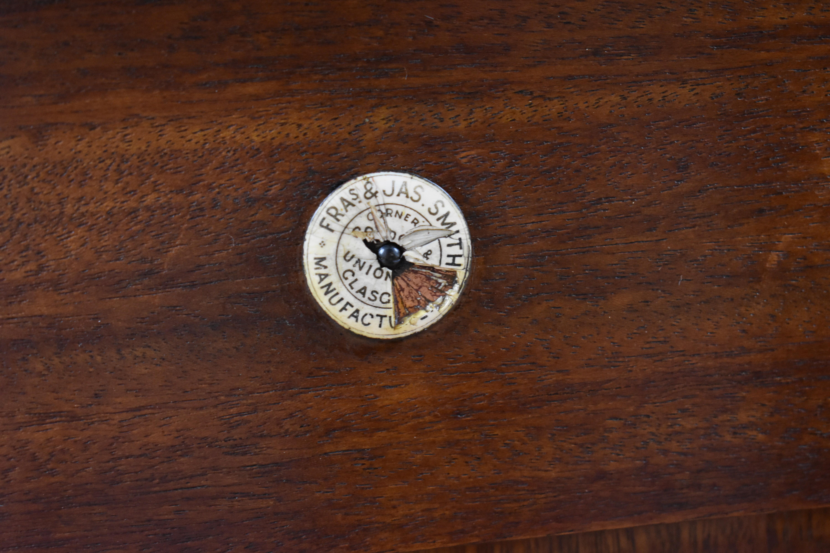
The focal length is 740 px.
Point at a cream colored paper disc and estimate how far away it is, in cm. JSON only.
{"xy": [379, 240], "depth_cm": 10.9}
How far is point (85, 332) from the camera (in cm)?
10.9
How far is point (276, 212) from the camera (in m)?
0.109
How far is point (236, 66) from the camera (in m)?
0.108
